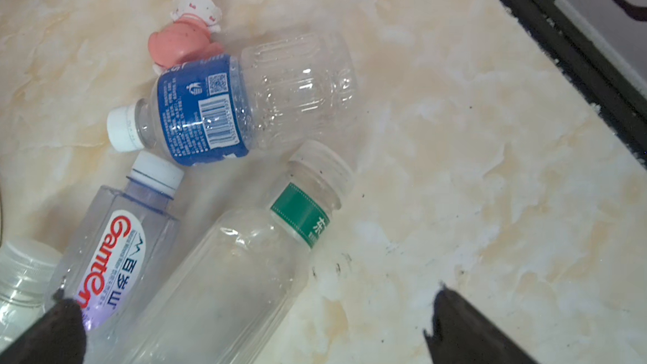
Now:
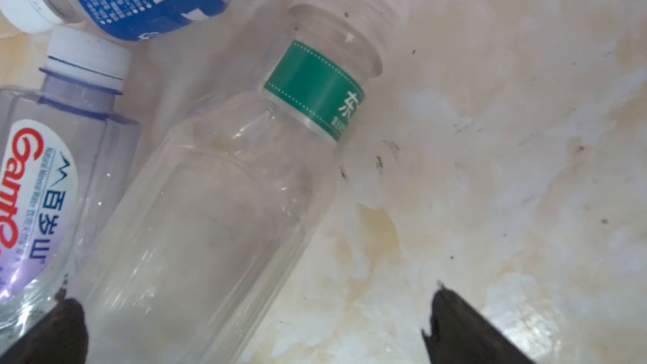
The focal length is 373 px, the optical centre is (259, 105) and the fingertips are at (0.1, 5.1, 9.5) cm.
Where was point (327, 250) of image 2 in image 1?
[300, 329]
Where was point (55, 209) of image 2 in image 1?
[128, 272]
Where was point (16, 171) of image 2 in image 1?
[110, 243]
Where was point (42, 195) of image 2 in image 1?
[123, 261]
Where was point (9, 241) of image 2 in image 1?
[97, 290]
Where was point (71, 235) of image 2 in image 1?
[132, 292]
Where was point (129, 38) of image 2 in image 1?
[186, 164]
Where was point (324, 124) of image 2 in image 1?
[304, 236]
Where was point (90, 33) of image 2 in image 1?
[161, 157]
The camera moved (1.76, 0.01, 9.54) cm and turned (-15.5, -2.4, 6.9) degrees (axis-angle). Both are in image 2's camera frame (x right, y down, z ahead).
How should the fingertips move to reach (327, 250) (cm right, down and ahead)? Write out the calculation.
Match in image 1: (300, 329)
Lens distortion: small, but non-square pixels can throw off triangulation
Depth by eye ≈ 16.0 cm
Right of the camera ≈ 2.9 cm
Down from the camera ≈ 5.8 cm
From the fingertips = (right, down, depth) - fingertips = (2.9, 5.8, 16.0) - (0.1, 5.1, 9.5) = (2.8, 0.7, 6.5) cm
Between the fingers? no
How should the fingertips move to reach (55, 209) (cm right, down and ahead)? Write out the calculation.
Match in image 1: (128, 272)
Lens distortion: small
With the camera's turn undone = (128, 272) rotated by (15.5, 2.4, -6.9) degrees = (168, 172)
Disparity in x = 168 - 55 = 113 px
Pixels from centre = 168 - 259 = -91 px
Depth = (focal length * move right - pixels from centre * move ahead) / disparity = (373 * 1.76 - (-91) * 9.54) / 113 = (656.48 - (-868.14)) / 113 = 1524.62 / 113 = 13.5 cm
Right of the camera ≈ -7.4 cm
Down from the camera ≈ 3.5 cm
From the fingertips = (right, down, depth) - fingertips = (-7.4, 3.5, 13.5) - (0.1, 5.1, 9.5) = (-7.5, -1.6, 4.0) cm
Between the fingers? no
